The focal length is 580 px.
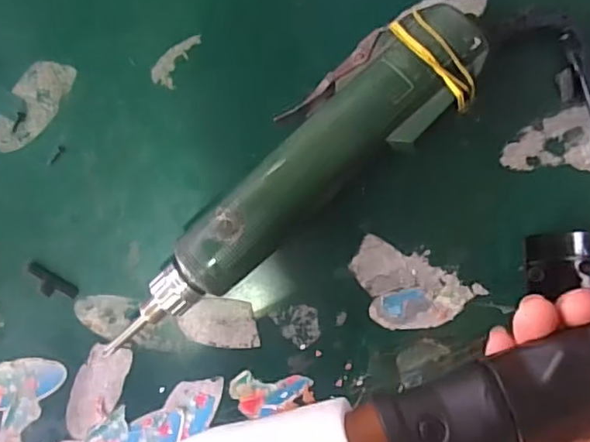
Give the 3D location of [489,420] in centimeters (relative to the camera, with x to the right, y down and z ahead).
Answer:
(6.9, 7.2, 21.8)

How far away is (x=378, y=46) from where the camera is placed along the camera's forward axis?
29.6cm

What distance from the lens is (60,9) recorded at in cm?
31.8

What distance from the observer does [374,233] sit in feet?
1.067

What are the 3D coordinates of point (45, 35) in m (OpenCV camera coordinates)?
(-0.144, -0.107, 0.317)

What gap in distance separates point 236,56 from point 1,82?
0.448 ft

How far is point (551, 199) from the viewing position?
0.323m

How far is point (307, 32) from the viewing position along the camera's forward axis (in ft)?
1.038

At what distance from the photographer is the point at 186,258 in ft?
0.958

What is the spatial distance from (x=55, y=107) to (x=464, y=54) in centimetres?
22.0

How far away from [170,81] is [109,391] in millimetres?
183

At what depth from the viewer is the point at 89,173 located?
12.61 inches

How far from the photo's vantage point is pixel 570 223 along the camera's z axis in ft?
1.059

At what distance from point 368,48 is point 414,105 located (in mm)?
40

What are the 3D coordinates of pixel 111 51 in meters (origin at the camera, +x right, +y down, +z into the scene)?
(-0.105, -0.097, 0.317)

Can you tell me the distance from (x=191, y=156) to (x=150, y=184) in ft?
0.093

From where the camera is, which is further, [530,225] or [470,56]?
[530,225]

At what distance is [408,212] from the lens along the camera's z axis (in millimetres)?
324

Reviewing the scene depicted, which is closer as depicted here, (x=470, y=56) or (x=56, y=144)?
(x=470, y=56)

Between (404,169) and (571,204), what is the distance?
0.289ft
